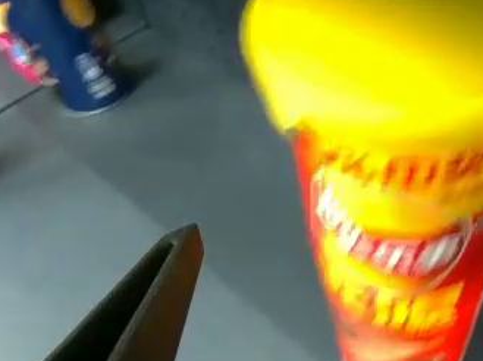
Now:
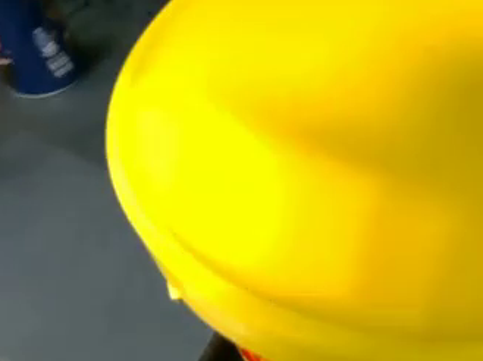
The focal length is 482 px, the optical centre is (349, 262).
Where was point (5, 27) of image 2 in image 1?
[54, 51]
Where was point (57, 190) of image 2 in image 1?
[74, 207]
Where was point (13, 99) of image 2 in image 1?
[57, 115]
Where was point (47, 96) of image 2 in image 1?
[89, 114]
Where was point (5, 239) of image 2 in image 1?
[17, 250]
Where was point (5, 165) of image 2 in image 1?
[37, 177]
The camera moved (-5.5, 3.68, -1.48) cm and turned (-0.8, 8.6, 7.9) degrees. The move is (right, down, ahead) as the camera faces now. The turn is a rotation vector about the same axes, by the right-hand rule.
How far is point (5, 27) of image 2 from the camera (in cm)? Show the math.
In image 1: (54, 51)
Lens distortion: too large to triangulate
Estimated depth ~ 33.2 cm
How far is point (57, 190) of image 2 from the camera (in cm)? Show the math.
In image 1: (74, 207)
Lens distortion: small
Corrected for the turn = (74, 207) rotated by (0.8, -8.6, -7.9) degrees = (-38, 242)
Parallax in x = -38 - 57 = -95 px
Pixels from centre = -38 - 349 = -387 px
Depth = (focal length * move right - pixels from centre * move ahead) / parallax = (482 * (-5.5) - (-387) * (-1.48)) / (-95) = (-2651 - 572.76) / (-95) = -3223.76 / (-95) = 33.9 cm
